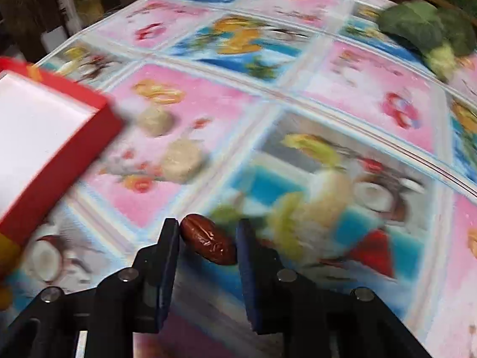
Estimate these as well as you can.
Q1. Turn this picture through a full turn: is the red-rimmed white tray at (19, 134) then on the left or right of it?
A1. Left

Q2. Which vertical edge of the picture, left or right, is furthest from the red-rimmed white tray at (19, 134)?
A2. Right

